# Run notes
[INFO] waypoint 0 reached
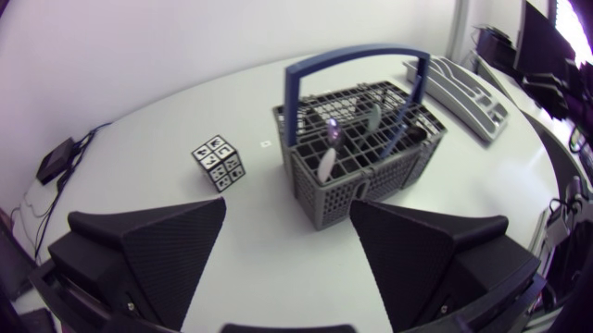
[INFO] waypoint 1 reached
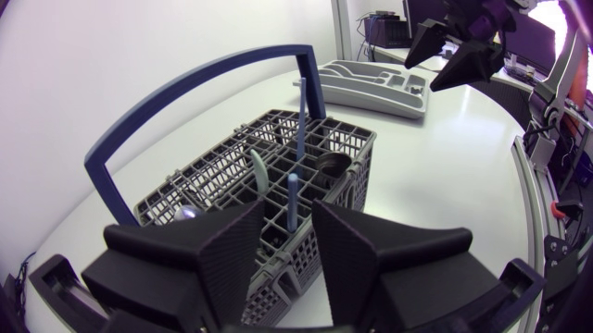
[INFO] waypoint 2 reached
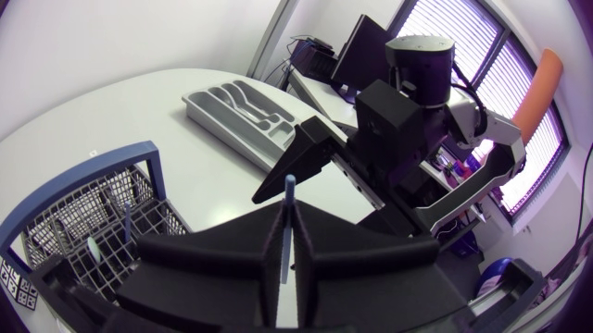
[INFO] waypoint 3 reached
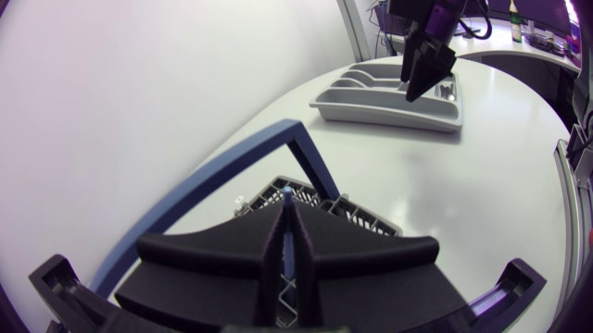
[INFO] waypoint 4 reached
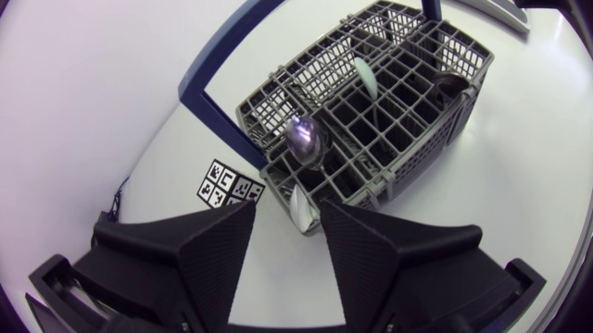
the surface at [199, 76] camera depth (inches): 3.8
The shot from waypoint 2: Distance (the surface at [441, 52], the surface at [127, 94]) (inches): 27.7
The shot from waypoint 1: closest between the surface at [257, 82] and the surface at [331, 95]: surface at [331, 95]
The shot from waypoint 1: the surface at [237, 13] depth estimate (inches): 26.0
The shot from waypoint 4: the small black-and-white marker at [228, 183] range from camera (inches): 10.0
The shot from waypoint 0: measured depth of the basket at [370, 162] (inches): 8.8
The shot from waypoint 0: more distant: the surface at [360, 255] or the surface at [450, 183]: surface at [450, 183]
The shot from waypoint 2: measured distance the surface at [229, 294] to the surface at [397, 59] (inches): 7.0
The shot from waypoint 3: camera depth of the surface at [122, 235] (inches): 17.4
